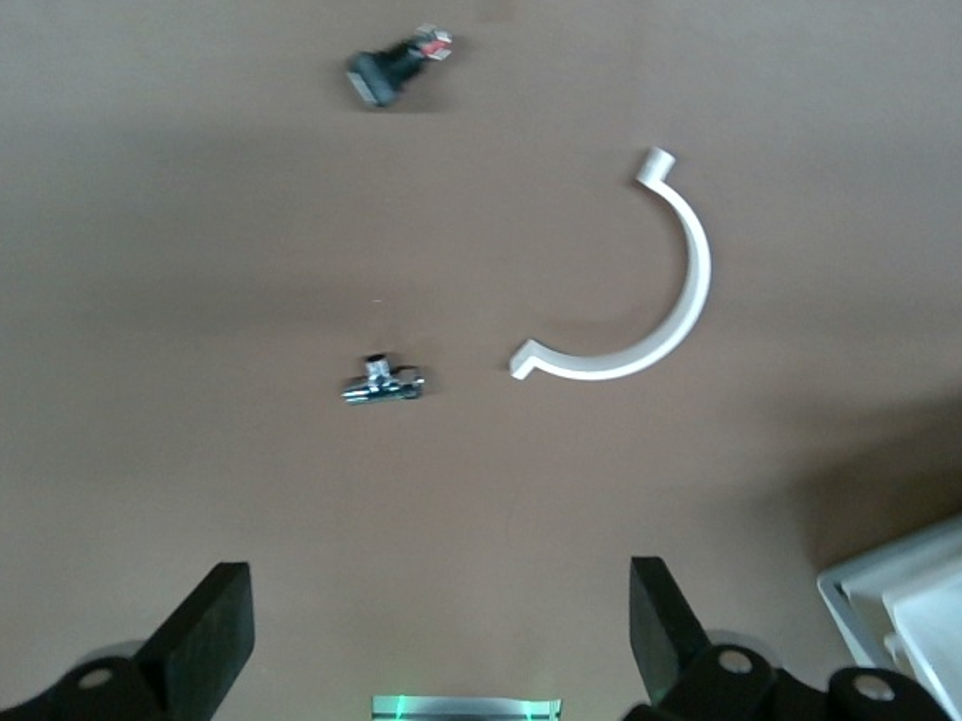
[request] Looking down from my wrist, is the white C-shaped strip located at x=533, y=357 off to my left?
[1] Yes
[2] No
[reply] [2] No
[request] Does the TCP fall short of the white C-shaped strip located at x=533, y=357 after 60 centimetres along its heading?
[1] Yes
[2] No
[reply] [2] No
